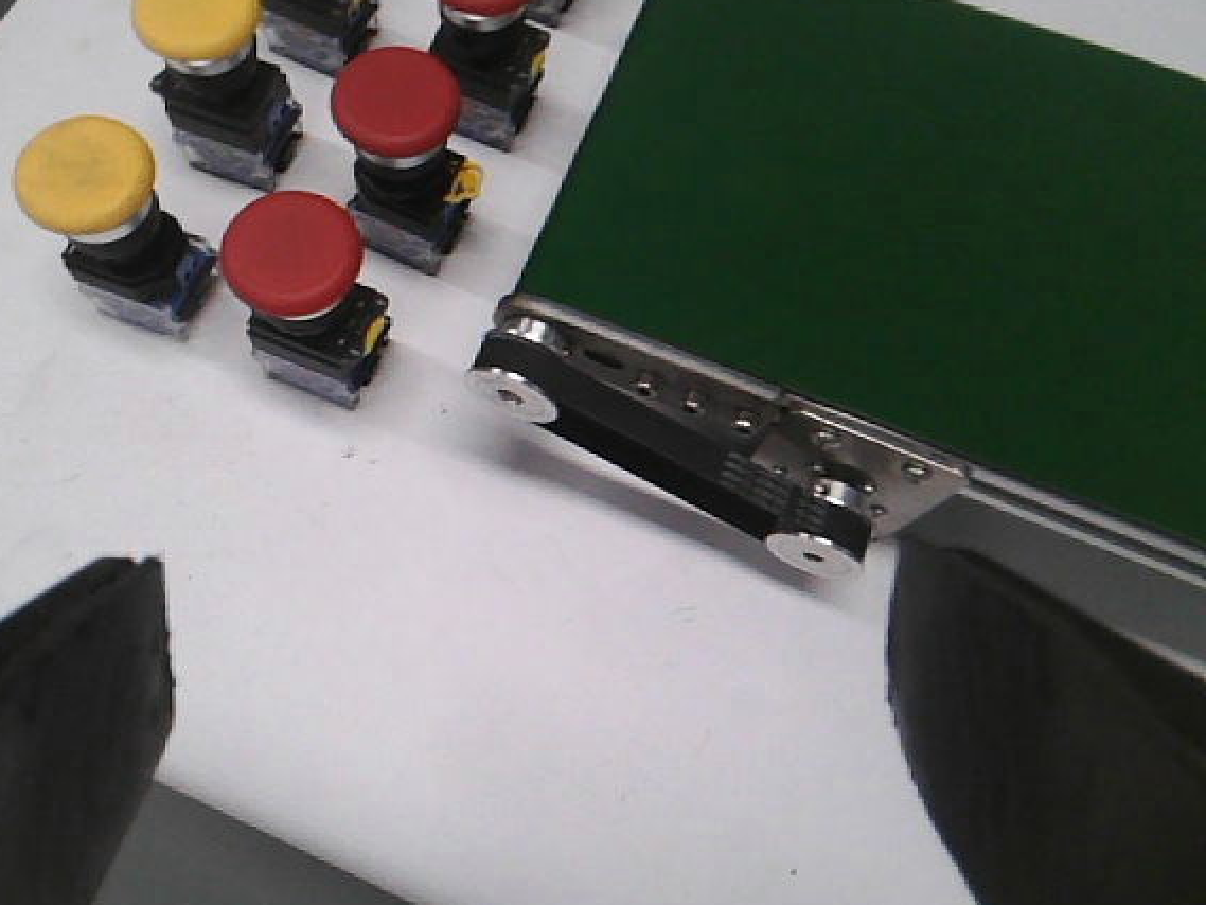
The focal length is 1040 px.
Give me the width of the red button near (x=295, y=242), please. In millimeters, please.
37mm.

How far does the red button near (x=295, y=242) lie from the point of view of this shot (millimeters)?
283mm.

